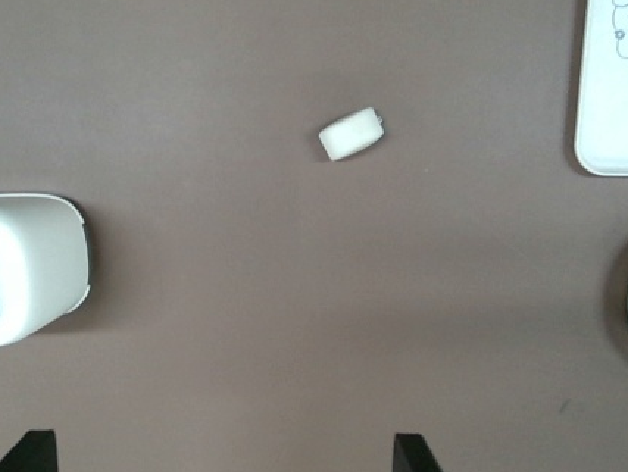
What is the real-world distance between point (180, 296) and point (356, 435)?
0.26 metres

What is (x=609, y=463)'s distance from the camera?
2.248 feet

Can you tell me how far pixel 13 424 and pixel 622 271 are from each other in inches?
28.38

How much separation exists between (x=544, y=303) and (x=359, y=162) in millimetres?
261

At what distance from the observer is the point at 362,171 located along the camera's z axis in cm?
62.9

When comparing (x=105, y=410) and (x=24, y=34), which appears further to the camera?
(x=105, y=410)

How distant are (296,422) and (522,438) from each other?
26.3 centimetres

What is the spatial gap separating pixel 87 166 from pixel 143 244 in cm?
10.5

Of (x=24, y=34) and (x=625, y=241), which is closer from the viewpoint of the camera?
(x=24, y=34)

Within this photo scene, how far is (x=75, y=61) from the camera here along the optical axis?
59.7 centimetres

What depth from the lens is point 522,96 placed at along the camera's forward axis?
63.0cm

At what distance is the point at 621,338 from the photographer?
66.8cm

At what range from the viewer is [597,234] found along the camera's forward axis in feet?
2.14

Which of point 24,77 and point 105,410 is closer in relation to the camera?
point 24,77

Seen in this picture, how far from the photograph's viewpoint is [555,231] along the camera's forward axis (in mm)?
649

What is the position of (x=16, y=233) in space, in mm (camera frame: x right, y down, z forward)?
(-253, -3, 464)

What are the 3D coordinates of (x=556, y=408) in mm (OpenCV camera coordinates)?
(277, 198, 674)

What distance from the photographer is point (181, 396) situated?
647 mm

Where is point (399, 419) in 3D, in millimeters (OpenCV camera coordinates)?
(98, 213, 665)

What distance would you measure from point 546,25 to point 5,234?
1.872 ft

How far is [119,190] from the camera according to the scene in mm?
616
